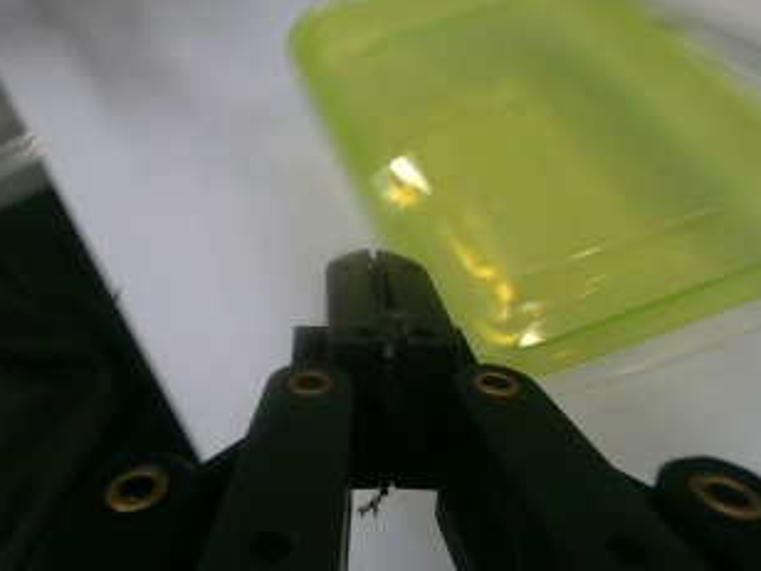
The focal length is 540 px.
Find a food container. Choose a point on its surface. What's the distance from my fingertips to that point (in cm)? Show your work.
Where the fingertips would meet: at (360, 305), depth: about 11.2 cm
Food container: at (586, 152), depth: about 20.4 cm
Forward = object depth - fingertip depth = 20.4 - 11.2 = 9.2 cm
Right of the fingertips: about 9.4 cm
Down from the fingertips: about -5.3 cm
Distance = sqrt(forward^2 + right^2 + down^2) = sqrt(9.2^2 + 9.4^2 + (-5.3)^2) = 14.2 cm
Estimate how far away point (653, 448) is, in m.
0.15
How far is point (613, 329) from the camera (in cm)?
16.4
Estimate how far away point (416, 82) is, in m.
0.24
